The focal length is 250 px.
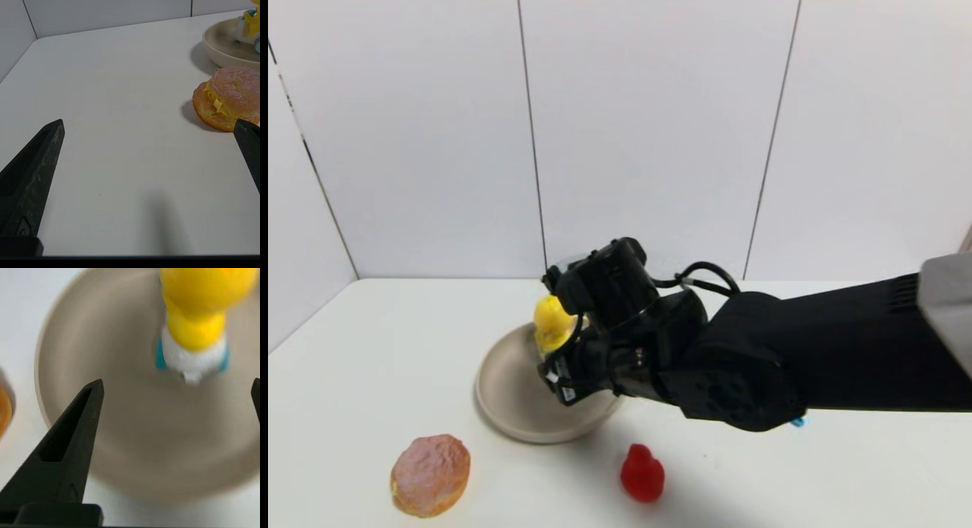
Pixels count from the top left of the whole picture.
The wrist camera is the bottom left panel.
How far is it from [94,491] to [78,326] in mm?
147

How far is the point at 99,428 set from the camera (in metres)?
0.216

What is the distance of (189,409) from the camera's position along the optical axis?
0.212 m

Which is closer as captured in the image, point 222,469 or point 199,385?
point 222,469

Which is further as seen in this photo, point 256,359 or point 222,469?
point 256,359

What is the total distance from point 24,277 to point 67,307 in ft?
0.273

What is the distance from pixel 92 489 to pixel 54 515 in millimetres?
155

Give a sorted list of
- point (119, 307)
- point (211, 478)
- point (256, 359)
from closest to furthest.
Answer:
point (211, 478) → point (256, 359) → point (119, 307)

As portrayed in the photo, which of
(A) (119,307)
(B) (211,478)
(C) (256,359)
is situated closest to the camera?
(B) (211,478)

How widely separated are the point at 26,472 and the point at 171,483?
135 mm

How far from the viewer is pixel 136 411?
0.712 feet

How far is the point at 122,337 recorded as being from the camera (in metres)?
0.234

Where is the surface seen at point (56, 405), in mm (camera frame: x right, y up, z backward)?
(-59, -6, -208)

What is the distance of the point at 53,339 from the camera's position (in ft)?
0.721

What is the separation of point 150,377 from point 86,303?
0.302 feet

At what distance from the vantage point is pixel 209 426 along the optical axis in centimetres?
20.5

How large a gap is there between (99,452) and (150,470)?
0.145 ft

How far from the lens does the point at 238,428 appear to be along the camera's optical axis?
0.663ft

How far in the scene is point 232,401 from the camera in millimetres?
209

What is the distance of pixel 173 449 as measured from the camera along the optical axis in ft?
0.669

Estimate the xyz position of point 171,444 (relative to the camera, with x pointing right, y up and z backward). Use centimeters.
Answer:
(3.5, -3.9, -20.5)

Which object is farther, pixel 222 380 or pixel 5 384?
pixel 5 384

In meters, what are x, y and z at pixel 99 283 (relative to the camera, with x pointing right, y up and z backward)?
(-0.028, 0.107, -0.235)
